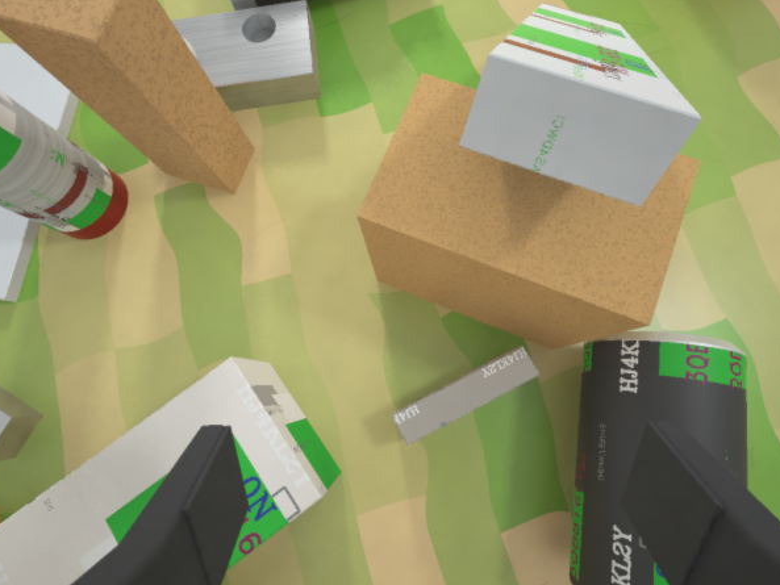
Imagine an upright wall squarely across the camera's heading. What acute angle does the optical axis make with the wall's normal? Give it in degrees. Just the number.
77
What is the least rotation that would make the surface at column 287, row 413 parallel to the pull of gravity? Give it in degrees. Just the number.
0
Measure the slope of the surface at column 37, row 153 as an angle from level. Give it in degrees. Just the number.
90
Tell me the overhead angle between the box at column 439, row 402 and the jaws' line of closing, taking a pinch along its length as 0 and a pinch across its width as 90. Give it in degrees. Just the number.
27
